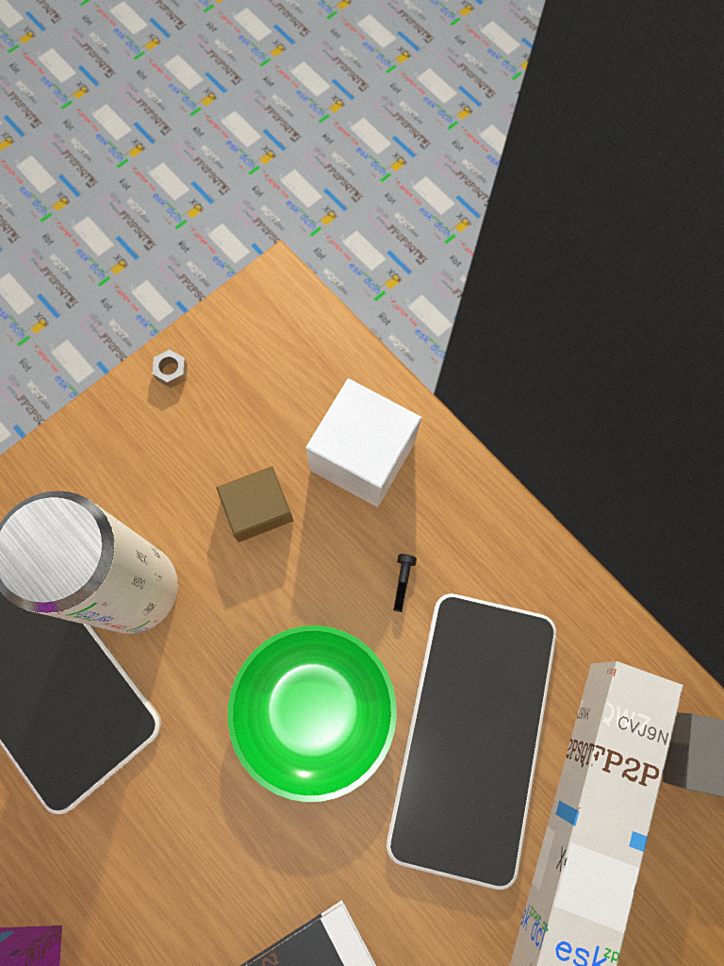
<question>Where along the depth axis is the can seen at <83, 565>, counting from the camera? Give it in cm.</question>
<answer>~32.0 cm</answer>
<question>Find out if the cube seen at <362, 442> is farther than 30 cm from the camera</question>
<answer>yep</answer>
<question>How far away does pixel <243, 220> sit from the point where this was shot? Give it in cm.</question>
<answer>~148.0 cm</answer>
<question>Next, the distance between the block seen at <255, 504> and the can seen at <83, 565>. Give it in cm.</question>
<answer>~13.6 cm</answer>
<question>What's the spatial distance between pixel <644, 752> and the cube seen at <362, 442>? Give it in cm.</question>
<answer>~21.9 cm</answer>
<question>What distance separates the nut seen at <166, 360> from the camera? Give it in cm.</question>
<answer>~48.4 cm</answer>
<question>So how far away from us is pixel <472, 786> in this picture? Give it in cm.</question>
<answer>~41.7 cm</answer>
